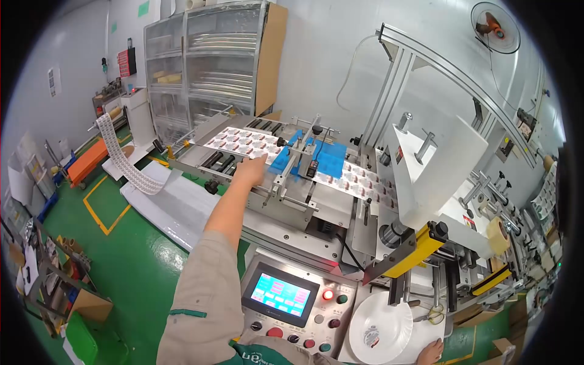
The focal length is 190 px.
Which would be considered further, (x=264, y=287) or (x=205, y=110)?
(x=205, y=110)

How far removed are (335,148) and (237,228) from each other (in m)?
0.54

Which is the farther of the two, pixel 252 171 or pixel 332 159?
pixel 332 159

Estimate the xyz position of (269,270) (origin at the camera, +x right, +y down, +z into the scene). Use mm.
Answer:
(-46, 247, 530)

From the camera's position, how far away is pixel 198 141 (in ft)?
2.24

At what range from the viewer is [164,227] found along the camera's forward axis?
54.28 inches

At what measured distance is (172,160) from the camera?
59.9cm

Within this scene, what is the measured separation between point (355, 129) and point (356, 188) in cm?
156.6

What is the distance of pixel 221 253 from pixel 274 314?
1.072 ft

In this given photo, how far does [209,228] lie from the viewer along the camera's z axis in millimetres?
319

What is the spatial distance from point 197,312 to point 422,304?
76.9 cm

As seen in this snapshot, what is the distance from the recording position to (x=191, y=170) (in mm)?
573

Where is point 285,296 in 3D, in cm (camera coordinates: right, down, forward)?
(0.0, 31.2, 48.5)

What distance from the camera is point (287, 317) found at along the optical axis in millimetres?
445

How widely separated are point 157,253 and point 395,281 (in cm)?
168.8

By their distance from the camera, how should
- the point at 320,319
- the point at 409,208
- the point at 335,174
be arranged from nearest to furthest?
1. the point at 409,208
2. the point at 320,319
3. the point at 335,174

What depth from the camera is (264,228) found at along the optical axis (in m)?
0.54

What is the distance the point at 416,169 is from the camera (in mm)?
419

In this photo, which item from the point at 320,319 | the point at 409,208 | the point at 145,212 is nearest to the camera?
the point at 409,208

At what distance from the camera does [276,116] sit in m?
1.60

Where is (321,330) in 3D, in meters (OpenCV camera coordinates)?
(0.108, 0.418, 0.429)

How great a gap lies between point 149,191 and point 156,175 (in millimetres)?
262

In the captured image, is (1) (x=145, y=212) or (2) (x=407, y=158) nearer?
(2) (x=407, y=158)
